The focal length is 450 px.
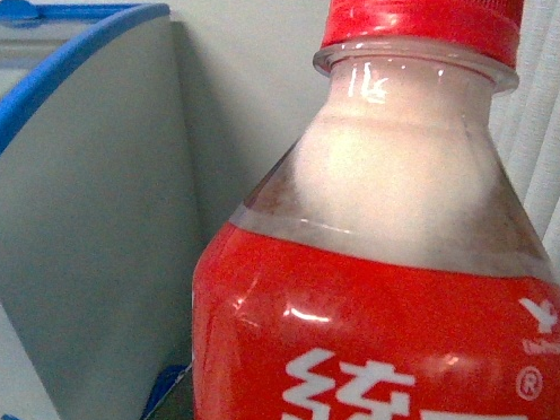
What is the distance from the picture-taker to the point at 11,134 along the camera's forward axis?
392mm

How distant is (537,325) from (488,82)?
0.037 m

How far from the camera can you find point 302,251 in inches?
2.63

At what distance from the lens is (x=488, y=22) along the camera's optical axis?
0.202 feet

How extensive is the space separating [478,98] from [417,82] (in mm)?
11

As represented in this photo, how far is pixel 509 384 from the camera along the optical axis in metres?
0.059

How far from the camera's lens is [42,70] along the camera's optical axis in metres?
0.438

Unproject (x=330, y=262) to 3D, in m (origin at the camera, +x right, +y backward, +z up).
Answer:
(0.007, -0.065, -0.008)

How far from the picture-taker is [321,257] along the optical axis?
6.6 centimetres

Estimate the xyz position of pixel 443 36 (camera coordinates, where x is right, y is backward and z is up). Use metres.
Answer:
(0.023, -0.062, 0.024)

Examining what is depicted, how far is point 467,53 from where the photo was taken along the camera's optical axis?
0.063 meters

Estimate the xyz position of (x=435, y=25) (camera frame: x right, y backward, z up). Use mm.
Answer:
(21, -61, 25)

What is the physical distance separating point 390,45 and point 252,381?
5.2 cm

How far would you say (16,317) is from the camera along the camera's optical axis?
40.3 centimetres

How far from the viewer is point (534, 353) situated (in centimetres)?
6.1
